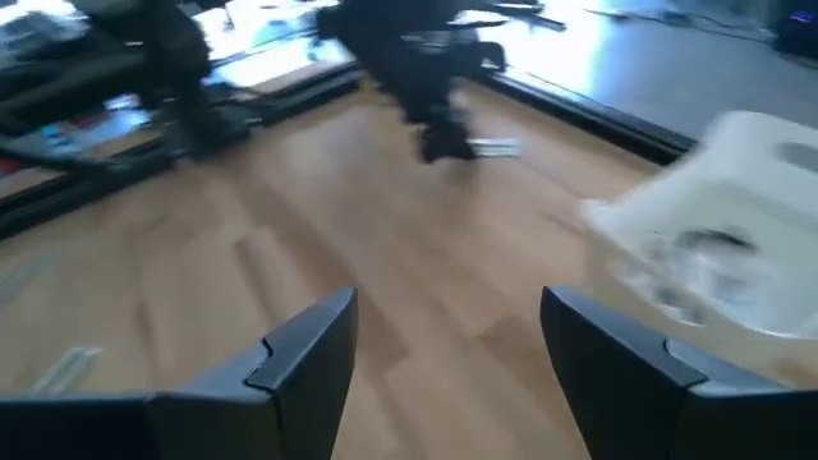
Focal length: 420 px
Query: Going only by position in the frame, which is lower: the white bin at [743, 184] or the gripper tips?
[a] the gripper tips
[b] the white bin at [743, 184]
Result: [a] the gripper tips
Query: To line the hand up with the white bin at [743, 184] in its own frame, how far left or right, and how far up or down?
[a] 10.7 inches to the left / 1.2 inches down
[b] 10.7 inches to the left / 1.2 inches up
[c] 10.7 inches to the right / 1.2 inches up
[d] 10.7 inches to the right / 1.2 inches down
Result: [d] 10.7 inches to the right / 1.2 inches down
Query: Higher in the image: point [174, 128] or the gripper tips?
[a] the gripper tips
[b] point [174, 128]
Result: [b] point [174, 128]
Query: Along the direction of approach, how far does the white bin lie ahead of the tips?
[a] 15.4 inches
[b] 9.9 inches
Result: [b] 9.9 inches
